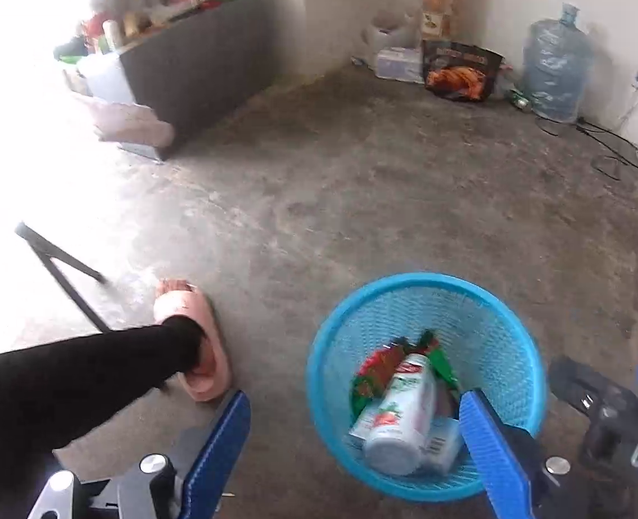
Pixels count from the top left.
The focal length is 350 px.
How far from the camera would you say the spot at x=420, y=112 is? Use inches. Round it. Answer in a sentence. I'd estimate 42 inches.
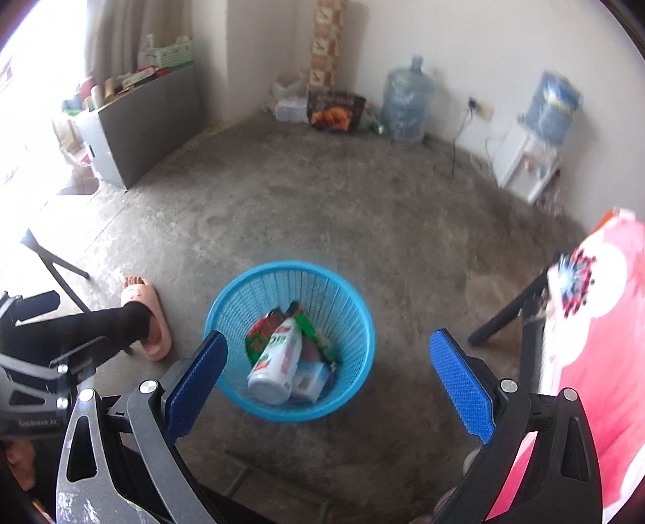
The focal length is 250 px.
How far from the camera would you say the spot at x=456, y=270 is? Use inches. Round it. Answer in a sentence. I'd estimate 29 inches.
